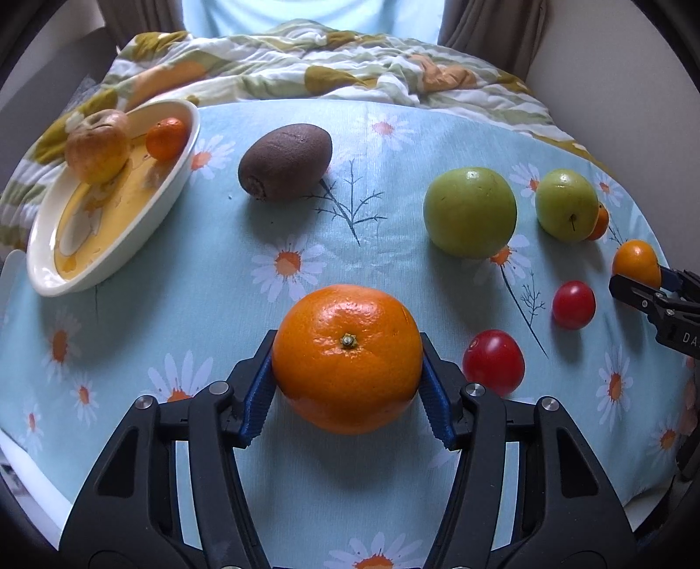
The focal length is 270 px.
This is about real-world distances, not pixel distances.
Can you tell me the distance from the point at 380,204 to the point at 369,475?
5.89 inches

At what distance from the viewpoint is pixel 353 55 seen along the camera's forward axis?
0.665 metres

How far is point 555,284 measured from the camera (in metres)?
0.144

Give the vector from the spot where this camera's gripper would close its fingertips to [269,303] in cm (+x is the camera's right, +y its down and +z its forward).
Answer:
(-4.0, -1.7, 0.2)

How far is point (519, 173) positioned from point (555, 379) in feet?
0.552

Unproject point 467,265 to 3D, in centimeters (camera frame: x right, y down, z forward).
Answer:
(6.9, -0.1, 14.7)

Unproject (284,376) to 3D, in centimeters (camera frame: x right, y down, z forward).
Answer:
(-2.1, 3.6, 8.3)

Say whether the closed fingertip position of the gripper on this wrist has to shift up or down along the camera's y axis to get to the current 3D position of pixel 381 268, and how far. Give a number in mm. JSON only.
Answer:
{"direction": "up", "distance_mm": 34}

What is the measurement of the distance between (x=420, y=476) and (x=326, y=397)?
0.245ft

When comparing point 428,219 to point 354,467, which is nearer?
point 354,467

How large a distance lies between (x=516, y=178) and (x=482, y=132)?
0.204 ft

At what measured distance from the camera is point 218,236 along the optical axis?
5.83 inches

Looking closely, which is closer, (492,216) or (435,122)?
(492,216)

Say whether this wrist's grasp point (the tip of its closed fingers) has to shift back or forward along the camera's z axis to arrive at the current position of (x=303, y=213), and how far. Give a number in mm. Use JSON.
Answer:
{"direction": "forward", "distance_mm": 27}

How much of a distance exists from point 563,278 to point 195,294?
23.7 centimetres

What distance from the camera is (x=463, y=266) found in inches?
5.77

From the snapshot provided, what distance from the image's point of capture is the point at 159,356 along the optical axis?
11.4 cm

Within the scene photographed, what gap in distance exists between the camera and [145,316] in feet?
0.405

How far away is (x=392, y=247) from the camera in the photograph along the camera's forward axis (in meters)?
0.150

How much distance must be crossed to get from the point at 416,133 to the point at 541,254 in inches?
5.40

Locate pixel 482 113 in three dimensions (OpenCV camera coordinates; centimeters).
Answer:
(34.7, -40.0, 55.5)

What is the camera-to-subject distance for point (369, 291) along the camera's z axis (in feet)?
0.323

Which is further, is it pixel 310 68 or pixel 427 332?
pixel 310 68

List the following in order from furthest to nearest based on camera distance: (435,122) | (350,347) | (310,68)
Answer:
(310,68), (435,122), (350,347)

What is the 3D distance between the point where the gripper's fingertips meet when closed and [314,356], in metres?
0.053

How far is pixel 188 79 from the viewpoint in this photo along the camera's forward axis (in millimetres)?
528

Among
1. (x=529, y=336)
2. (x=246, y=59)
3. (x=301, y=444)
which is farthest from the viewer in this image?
(x=246, y=59)
